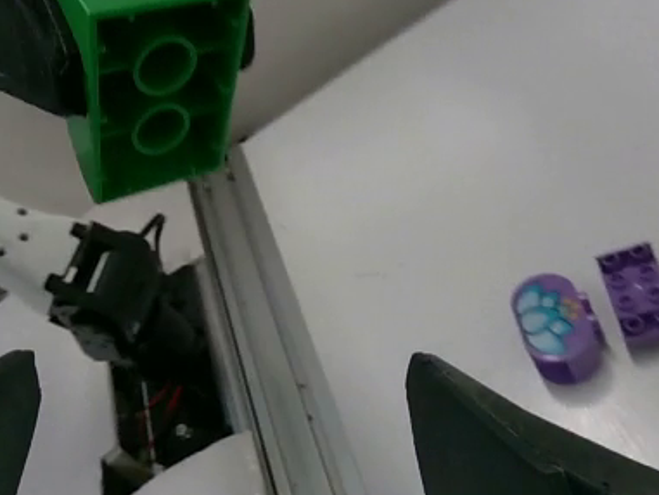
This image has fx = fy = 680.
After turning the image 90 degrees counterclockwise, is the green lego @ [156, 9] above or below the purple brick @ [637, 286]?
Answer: below
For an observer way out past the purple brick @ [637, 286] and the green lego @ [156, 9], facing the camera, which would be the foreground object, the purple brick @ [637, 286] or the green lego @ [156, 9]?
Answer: the purple brick
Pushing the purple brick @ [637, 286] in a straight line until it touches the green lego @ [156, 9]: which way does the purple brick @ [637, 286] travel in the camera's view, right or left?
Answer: left
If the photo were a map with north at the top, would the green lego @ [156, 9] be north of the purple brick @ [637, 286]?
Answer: yes
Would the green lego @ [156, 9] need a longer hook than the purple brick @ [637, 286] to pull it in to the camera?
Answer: no
